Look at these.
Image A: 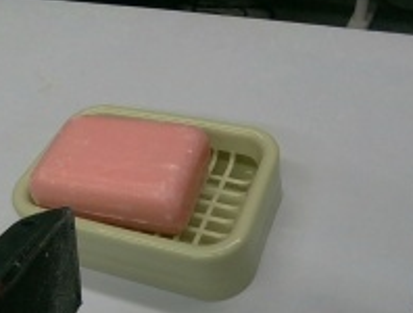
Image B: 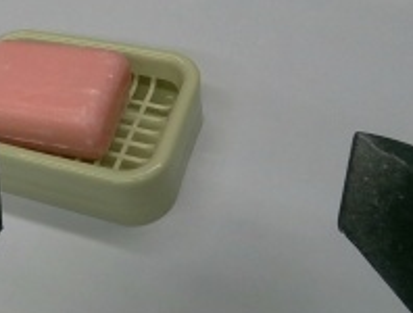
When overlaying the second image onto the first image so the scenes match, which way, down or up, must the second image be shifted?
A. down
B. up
A. down

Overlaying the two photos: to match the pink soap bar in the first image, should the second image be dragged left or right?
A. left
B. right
B. right

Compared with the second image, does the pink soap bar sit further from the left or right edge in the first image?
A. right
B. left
B. left

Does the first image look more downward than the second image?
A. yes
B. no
B. no

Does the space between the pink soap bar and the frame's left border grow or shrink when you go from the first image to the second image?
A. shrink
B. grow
A. shrink

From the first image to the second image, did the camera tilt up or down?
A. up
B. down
B. down

